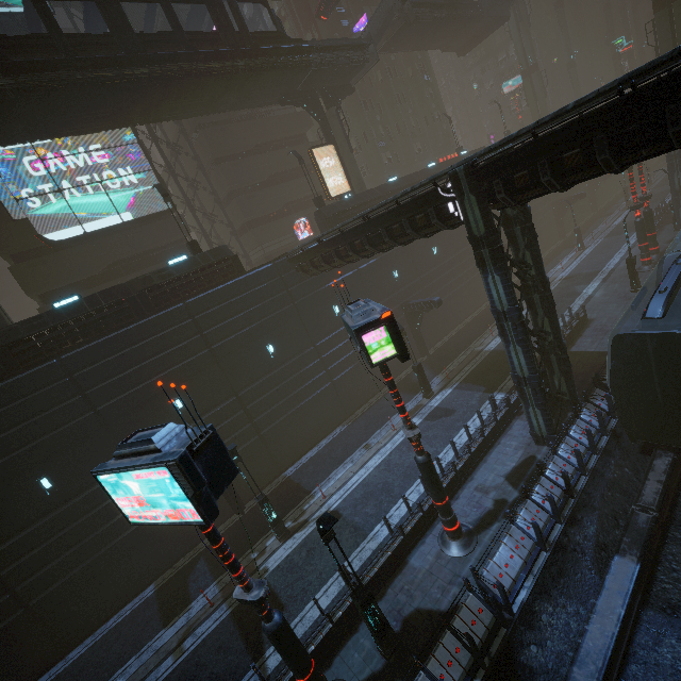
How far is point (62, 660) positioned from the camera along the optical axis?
1523 centimetres

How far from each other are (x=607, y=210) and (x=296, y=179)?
145 ft

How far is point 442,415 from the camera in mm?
20062

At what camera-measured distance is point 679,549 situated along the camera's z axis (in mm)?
10508

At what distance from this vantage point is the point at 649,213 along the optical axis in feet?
86.6

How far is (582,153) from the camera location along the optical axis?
29.1ft

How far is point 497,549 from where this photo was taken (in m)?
10.9

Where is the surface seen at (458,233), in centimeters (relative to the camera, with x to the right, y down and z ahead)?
(1116, -1015, 3231)

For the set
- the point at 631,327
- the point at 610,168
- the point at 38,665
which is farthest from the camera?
the point at 631,327

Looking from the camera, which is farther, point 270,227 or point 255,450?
point 270,227

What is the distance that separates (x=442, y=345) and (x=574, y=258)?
19028 mm

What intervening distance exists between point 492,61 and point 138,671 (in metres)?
93.6

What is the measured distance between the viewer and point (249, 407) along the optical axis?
66.6 feet

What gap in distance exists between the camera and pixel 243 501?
20.2 meters

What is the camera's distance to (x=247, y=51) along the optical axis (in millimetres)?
20969

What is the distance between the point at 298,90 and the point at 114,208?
16747mm

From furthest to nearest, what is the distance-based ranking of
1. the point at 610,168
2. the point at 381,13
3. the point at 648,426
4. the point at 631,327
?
the point at 381,13, the point at 631,327, the point at 648,426, the point at 610,168

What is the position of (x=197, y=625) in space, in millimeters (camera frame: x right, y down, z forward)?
(-5858, 11651, 13938)

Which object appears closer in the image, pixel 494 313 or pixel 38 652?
pixel 494 313

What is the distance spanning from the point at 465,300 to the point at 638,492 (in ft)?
75.2

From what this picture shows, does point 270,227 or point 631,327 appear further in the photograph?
point 270,227

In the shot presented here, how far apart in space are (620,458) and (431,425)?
27.9ft

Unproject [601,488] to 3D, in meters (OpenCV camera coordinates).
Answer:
(9.70, 5.51, 12.64)
